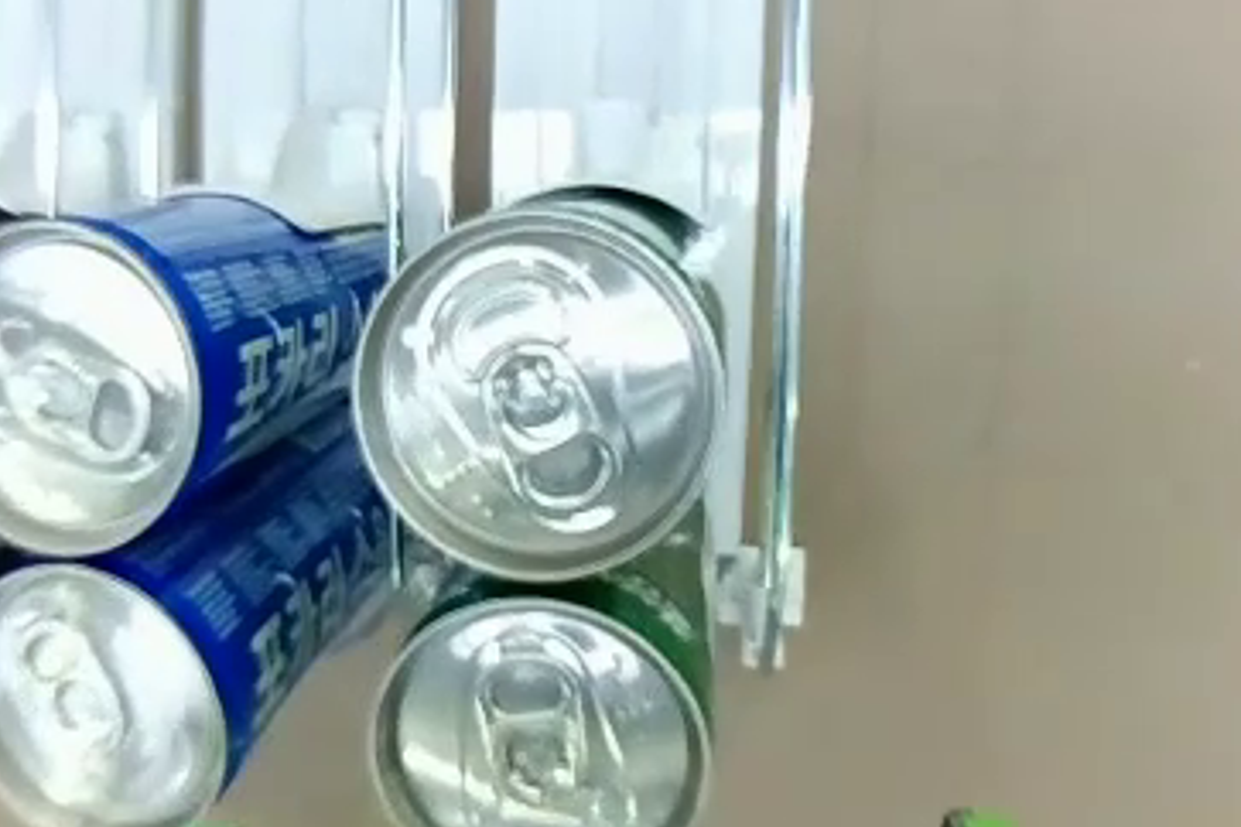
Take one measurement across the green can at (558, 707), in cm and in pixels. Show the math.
Actual span ≈ 4.8 cm
Edges: (377, 707), (709, 707)
Span in the image = 709 − 377 = 332 px
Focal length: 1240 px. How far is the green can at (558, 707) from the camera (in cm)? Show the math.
Distance = focal length × actual span / span in the image = 1240 × 4.8 / 332 = 17.9 cm
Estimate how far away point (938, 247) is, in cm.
29.3
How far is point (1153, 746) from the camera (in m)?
0.321
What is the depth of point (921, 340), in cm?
29.9
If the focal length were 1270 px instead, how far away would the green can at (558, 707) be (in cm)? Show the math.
Distance = focal length × actual span / span in the image = 1270 × 4.8 / 332 = 18.4 cm
